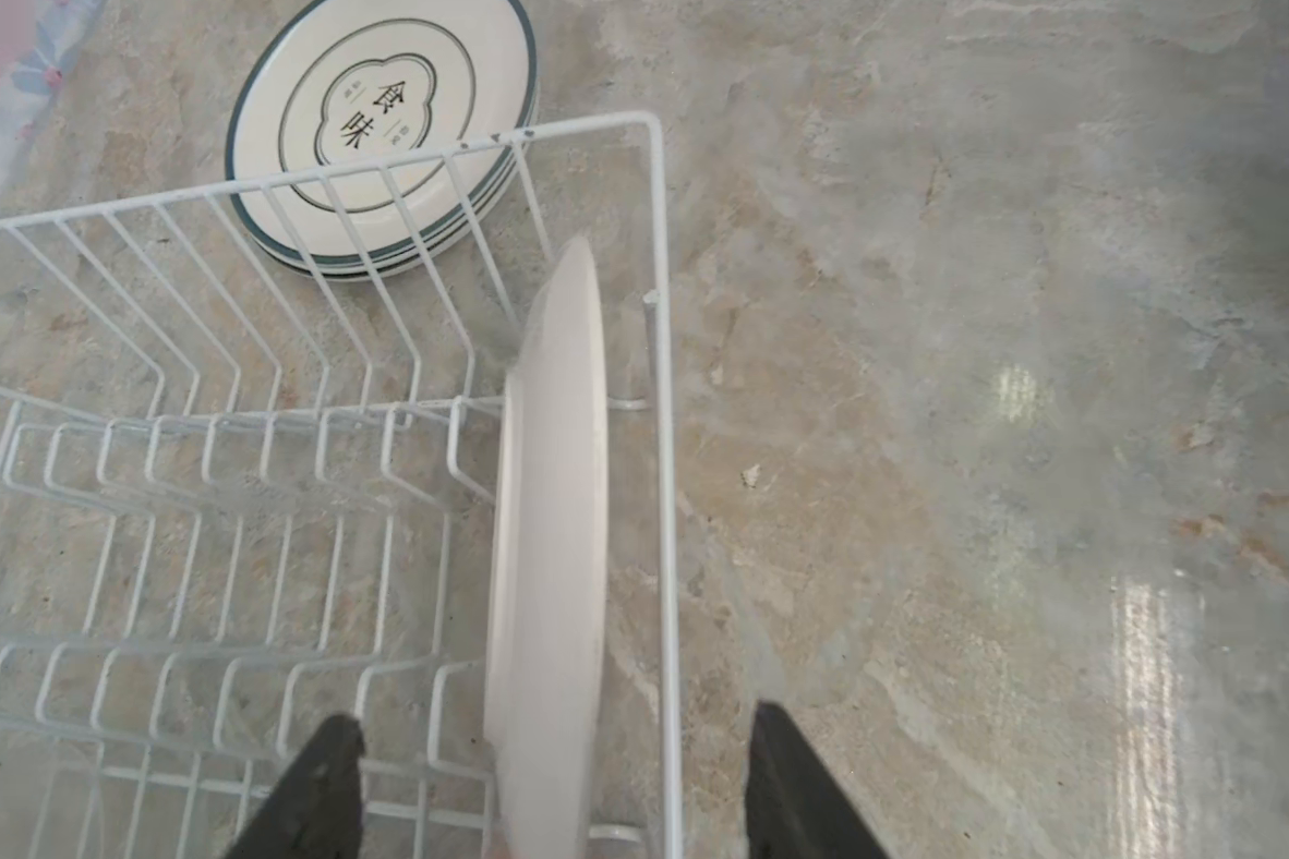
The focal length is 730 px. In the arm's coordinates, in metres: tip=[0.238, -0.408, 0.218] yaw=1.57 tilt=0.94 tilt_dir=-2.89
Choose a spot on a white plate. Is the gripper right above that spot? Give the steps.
White plate: pixel (539, 634)
Where the gripper would land: (710, 715)
Error right in the image ≈ -0.014 m
Error up in the image ≈ 0.016 m
Image right, in the arm's axes = (cos(yaw), sin(yaw)) = (cos(1.57), sin(1.57)) = (0.001, 1.000)
Image up, in the arm's axes = (-sin(yaw), cos(yaw)) = (-1.000, 0.001)
Move = error right × image right + error up × image up = -0.014 × (0.001, 1.000) + 0.016 × (-1.000, 0.001) = (-0.016, -0.014) m
Goal = tip + move = (0.238, -0.408) + (-0.016, -0.014) = (0.222, -0.422) m
Length of the move = √((-0.016)² + (-0.014)²) = 0.021 m
Lined up (within 0.02 m)? 0.021 ≥ 0.02, so no
